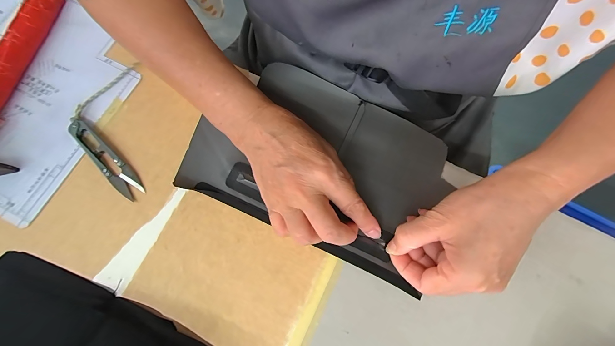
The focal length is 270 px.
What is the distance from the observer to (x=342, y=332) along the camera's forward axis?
24.5cm

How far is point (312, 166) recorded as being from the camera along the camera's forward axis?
0.733 feet

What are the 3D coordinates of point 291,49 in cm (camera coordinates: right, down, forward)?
(-1.8, -13.8, 30.3)

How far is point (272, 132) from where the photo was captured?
24.0 centimetres

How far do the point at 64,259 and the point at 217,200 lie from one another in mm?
148

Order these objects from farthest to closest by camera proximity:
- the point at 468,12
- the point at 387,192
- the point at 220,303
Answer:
the point at 387,192
the point at 220,303
the point at 468,12

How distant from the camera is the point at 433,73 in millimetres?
213

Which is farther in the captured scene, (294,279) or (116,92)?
(116,92)

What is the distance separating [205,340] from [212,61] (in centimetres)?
25.1

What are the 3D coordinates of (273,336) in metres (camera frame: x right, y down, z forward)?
(-0.030, 0.147, 0.243)

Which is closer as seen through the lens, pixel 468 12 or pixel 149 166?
pixel 468 12

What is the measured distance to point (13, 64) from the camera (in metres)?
0.28

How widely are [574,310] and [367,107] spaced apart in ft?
0.90

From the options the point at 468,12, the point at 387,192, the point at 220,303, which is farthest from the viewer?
the point at 387,192

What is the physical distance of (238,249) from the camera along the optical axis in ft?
0.85

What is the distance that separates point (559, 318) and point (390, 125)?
0.778 ft

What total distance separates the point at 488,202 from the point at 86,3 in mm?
376

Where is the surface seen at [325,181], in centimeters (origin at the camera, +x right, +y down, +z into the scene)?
(1.5, 0.7, 22.3)

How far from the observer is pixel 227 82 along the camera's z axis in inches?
9.74

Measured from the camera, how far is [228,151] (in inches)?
11.22

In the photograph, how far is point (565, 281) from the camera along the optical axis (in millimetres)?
256

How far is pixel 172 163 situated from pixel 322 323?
216 millimetres

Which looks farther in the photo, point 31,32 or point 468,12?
point 31,32
